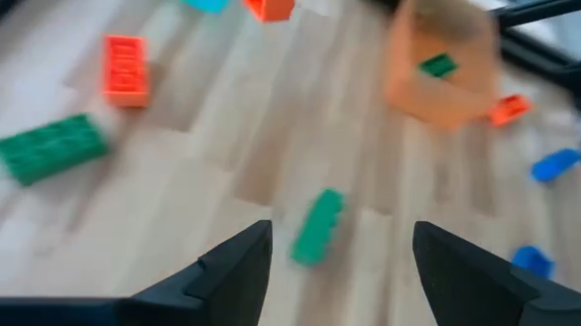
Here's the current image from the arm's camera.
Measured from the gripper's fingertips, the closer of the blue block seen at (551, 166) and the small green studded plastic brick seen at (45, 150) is the small green studded plastic brick.
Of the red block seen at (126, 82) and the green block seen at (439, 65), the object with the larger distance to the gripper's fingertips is the green block.
